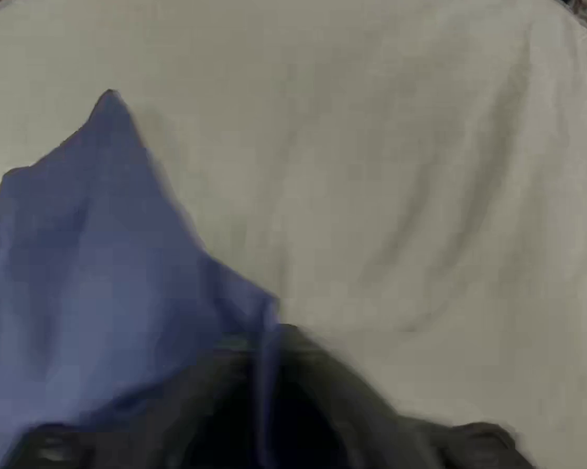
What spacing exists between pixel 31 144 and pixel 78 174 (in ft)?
0.299

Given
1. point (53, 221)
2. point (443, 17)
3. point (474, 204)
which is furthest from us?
point (443, 17)

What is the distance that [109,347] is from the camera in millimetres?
101

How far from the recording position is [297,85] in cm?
16.4

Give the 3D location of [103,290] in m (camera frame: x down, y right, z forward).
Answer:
(0.025, -0.076, 0.104)

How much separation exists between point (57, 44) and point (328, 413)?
1.250 ft

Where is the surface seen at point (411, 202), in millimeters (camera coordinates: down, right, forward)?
(-14, 57, 136)

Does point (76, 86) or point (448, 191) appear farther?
point (76, 86)

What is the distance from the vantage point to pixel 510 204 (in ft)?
0.446

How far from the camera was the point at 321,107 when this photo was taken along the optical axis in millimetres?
157

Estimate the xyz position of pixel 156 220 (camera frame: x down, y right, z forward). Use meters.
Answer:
(-0.005, -0.057, 0.116)

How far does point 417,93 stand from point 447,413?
174 millimetres

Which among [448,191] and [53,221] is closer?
[53,221]

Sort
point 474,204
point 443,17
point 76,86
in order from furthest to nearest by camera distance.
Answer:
point 443,17, point 76,86, point 474,204

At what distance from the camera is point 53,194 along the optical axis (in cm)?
11.3

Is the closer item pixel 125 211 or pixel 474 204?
pixel 125 211

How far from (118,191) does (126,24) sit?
0.218m

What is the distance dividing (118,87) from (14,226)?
11.9 cm

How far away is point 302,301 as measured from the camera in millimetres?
118

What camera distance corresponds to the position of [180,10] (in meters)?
0.211

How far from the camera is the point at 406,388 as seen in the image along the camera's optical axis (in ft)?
0.347

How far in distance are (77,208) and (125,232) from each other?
3.2 cm

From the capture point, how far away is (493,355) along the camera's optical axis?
0.359ft
